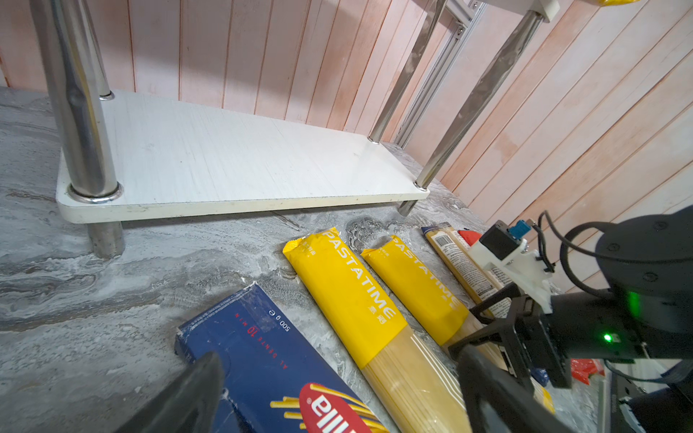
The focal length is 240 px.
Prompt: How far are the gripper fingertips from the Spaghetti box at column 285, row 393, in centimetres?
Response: 10.3 cm

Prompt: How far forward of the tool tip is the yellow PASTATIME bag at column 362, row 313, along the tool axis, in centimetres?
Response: 13.0 cm

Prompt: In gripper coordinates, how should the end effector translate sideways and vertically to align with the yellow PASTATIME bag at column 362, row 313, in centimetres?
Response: Right: 2.7 cm, down: 10.8 cm

